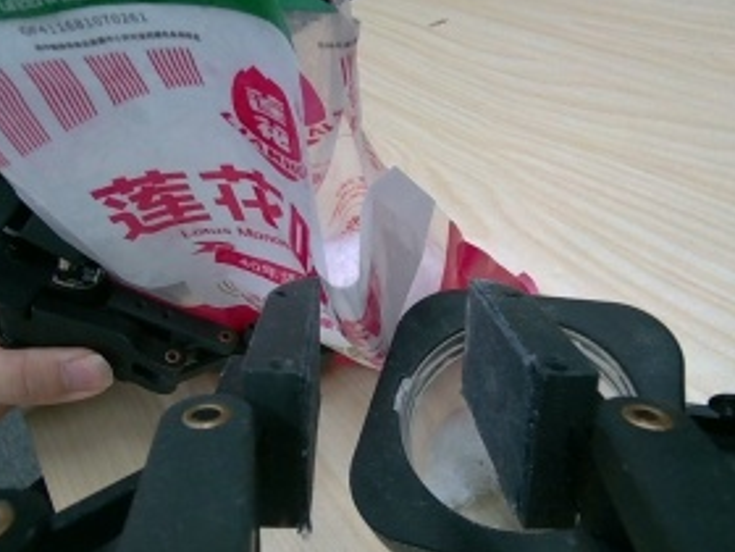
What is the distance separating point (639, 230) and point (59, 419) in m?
0.299

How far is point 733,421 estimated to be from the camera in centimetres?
12.7

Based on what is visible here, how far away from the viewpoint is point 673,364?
139 mm

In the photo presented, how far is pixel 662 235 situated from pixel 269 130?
207mm

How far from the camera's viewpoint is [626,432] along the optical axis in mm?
68

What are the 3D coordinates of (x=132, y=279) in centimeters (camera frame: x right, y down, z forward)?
(-7.9, 0.1, 19.0)

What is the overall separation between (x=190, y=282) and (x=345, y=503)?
10.4 centimetres

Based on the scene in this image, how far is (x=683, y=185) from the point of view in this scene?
28.3 centimetres

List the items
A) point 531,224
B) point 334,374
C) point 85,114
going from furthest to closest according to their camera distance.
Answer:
point 531,224 > point 334,374 > point 85,114

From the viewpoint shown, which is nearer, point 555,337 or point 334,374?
point 555,337

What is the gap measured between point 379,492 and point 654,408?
3.09 inches

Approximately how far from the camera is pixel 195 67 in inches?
4.97

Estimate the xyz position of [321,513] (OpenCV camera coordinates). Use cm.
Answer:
(-1.8, 9.2, 21.9)

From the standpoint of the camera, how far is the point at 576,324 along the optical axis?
0.500ft

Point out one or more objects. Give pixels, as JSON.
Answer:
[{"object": "black-rimmed glass container", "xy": [523, 435]}]

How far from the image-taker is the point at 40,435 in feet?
0.907

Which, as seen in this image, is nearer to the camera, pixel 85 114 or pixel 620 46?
pixel 85 114

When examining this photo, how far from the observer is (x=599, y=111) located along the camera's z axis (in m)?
0.334
